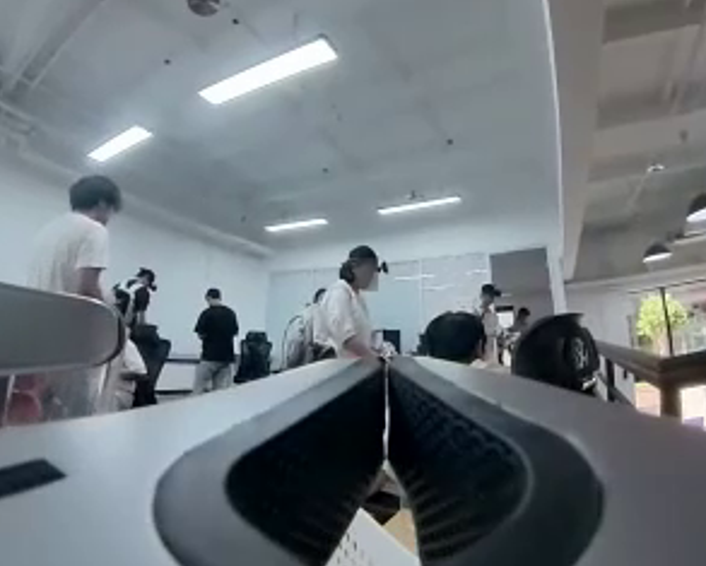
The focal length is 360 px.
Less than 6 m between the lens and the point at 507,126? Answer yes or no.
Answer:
Yes
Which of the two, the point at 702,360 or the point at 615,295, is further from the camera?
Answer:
The point at 615,295, I'd say.
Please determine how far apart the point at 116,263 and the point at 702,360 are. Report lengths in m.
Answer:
roughly 6.22 m
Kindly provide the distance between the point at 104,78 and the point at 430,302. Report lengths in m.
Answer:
About 5.39 m apart.
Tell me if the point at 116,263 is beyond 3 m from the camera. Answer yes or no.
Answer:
Yes
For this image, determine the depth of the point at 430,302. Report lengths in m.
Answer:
About 5.70 m.
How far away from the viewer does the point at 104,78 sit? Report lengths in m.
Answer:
That's 3.35 m.
